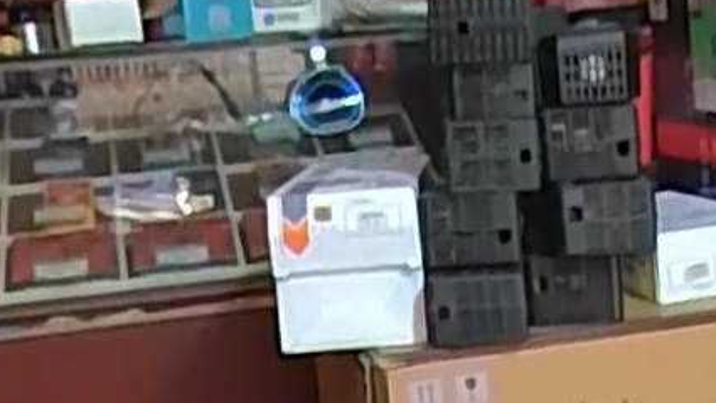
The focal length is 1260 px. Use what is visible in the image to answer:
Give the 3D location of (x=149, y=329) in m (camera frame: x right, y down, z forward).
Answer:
(-0.221, 0.137, 1.364)

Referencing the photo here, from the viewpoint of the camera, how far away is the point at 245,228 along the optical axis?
1.50 metres

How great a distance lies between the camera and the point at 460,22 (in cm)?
92.3

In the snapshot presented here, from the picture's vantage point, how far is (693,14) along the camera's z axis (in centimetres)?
122.5

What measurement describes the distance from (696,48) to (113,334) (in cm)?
67.6

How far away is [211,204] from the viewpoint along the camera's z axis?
1.52 metres

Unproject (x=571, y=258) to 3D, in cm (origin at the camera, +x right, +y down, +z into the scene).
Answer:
(17.3, 4.6, 100.7)

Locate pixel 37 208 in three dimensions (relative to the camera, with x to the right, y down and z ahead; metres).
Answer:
(-0.357, 0.008, 1.453)

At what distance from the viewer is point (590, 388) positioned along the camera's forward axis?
39.31 inches

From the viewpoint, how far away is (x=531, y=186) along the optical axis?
97.5 cm

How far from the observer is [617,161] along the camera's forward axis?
0.99m

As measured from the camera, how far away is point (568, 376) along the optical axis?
3.258 feet

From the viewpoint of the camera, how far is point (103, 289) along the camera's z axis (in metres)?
1.35

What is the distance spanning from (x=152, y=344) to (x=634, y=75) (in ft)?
2.08
